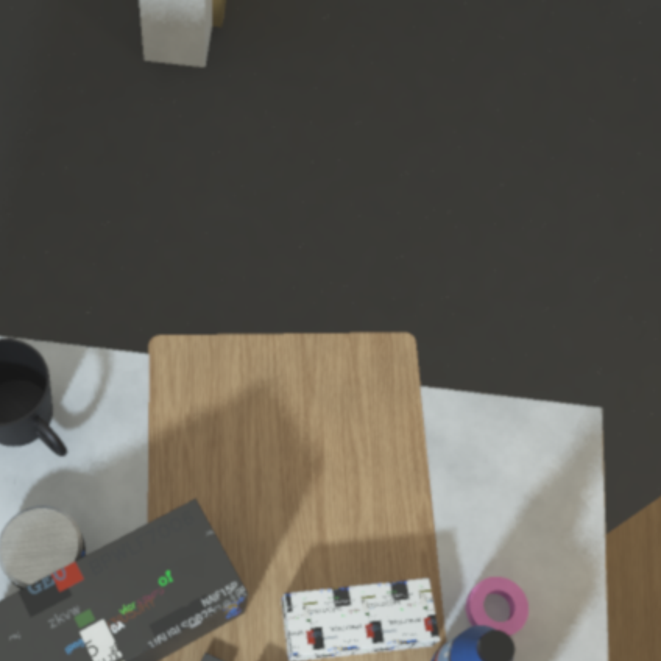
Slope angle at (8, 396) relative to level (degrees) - 0 deg
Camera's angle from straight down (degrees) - 26 deg
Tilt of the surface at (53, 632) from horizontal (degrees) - 0 deg
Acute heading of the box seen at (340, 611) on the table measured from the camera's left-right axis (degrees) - 8 deg
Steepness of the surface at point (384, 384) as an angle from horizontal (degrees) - 0 deg
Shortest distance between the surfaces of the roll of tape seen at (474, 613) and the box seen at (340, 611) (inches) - 1.6 inches
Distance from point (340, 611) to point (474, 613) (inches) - 5.5 inches
